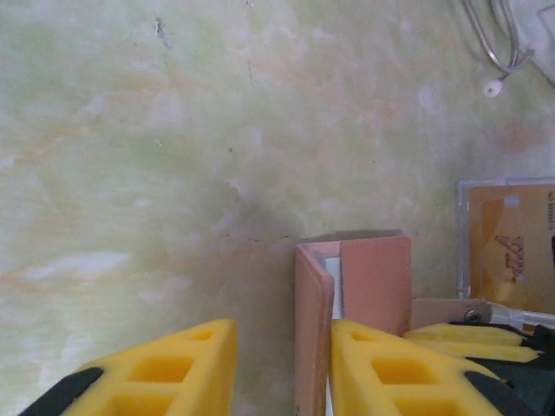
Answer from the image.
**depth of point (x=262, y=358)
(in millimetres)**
approximately 152 mm

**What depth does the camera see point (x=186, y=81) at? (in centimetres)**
approximately 13 cm

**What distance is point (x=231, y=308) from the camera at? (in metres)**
approximately 0.14 m

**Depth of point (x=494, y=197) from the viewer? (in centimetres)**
approximately 24 cm

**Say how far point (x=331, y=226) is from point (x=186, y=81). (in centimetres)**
approximately 10 cm

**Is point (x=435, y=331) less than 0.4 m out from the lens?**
yes

